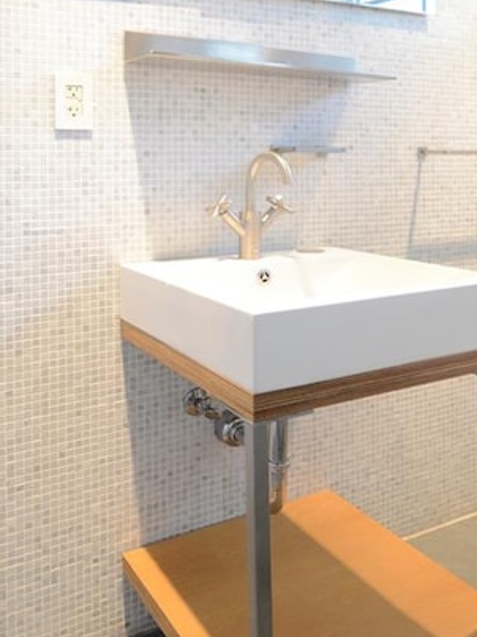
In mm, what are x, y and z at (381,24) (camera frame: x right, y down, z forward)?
(423, -861, 1876)

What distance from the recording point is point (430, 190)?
2.07 m

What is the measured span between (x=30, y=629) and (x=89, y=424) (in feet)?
1.50

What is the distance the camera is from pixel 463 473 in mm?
2331

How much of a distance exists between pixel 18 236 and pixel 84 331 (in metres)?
0.27

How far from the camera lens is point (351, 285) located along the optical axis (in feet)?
5.63

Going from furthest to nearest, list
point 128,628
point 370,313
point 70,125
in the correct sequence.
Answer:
1. point 128,628
2. point 70,125
3. point 370,313

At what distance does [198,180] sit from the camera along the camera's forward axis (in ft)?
5.49

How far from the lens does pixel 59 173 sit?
1488 millimetres

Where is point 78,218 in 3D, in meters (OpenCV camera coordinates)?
(-0.37, -0.23, 1.53)

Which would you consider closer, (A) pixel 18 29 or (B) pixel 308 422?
(A) pixel 18 29

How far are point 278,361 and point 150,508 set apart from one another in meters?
0.80

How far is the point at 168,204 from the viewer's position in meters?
1.65

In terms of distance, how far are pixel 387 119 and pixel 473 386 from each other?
0.92 m

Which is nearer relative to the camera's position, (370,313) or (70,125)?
(370,313)

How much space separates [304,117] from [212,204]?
368 mm

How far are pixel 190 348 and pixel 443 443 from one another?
4.07 feet

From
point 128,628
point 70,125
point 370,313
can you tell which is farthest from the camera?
point 128,628

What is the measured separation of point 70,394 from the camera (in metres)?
1.61

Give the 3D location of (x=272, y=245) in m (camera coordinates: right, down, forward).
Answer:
(0.09, -0.20, 1.82)

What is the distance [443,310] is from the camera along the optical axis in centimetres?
130

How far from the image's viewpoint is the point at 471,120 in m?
2.12
